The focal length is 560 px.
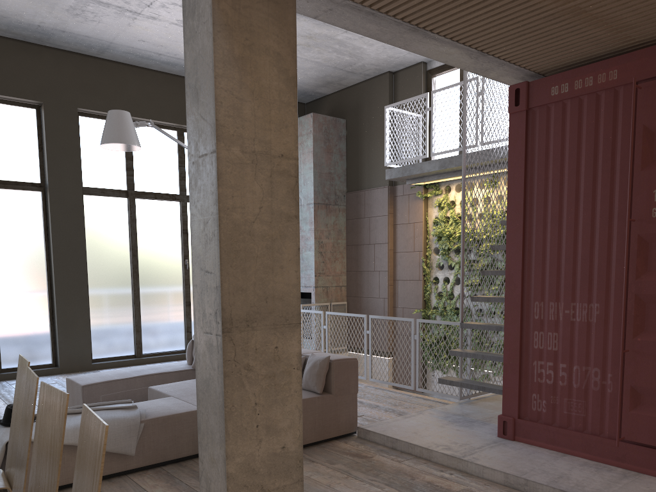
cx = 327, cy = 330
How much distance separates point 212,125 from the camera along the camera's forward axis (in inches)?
114

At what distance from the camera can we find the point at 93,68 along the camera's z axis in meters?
9.12

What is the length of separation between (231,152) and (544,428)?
3494mm

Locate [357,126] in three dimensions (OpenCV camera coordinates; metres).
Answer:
(0.55, -3.87, 10.64)

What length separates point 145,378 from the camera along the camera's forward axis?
259 inches

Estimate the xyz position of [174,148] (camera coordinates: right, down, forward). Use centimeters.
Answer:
(-281, -333, 1028)

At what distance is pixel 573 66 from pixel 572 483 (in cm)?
328

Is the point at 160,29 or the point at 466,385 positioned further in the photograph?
the point at 160,29

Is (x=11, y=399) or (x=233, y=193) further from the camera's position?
(x=11, y=399)

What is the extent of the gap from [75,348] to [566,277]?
25.4 ft

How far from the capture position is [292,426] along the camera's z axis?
3341 millimetres

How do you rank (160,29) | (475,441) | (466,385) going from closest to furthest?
(475,441), (466,385), (160,29)

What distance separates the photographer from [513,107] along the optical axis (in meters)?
4.79

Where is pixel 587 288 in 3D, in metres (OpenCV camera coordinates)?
(2.06, -0.33, 4.46)

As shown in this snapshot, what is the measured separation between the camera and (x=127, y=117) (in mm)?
6207

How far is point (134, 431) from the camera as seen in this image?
14.9 feet

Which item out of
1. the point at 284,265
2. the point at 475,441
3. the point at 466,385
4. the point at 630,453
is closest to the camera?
the point at 284,265

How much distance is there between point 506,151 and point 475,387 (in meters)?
2.93

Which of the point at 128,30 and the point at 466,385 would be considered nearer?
the point at 466,385

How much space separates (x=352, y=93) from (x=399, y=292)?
3.93 m

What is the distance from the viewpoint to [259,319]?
3.14 meters

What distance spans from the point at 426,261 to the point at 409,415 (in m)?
4.51

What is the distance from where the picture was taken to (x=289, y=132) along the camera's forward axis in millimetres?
3167
